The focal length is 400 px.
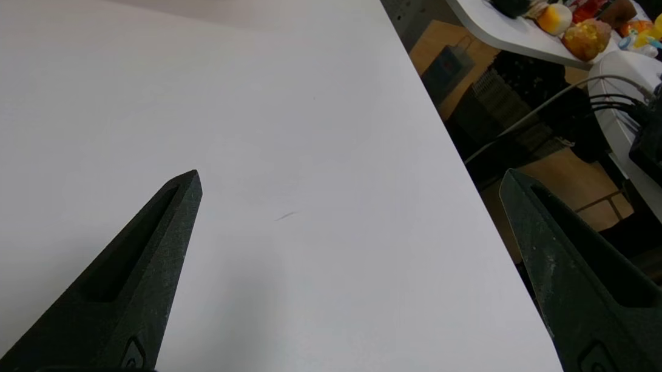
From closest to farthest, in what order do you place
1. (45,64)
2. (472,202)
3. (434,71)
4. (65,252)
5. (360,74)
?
(65,252)
(45,64)
(472,202)
(360,74)
(434,71)

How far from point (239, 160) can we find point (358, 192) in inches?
3.81

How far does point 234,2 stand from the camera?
397 millimetres

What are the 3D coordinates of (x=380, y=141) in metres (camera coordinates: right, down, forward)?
(0.044, -0.040, 0.364)

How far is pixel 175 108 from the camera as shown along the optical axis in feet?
0.936

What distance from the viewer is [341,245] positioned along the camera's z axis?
27.8cm

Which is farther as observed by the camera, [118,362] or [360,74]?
[360,74]

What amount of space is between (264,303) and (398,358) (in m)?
0.092

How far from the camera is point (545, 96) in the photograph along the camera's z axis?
4.313 feet

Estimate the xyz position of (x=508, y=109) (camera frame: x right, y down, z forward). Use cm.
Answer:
(61.7, -26.6, 140.1)

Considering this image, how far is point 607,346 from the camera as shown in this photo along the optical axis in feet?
0.240

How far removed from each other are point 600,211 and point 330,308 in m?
1.558

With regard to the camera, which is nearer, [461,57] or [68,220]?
[68,220]

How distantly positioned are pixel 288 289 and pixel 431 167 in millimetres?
196

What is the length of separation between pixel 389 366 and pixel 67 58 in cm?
30.1

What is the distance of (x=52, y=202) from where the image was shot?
211mm

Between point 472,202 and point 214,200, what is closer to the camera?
point 214,200

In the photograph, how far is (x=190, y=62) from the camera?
0.320 metres

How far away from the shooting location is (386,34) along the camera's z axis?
49.0cm

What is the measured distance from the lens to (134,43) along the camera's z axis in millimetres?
306

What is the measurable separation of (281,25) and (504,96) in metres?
1.198

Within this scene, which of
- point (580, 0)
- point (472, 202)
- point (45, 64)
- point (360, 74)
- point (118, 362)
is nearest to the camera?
point (118, 362)

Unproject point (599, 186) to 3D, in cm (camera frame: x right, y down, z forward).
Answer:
(133.3, 0.3, 200.0)
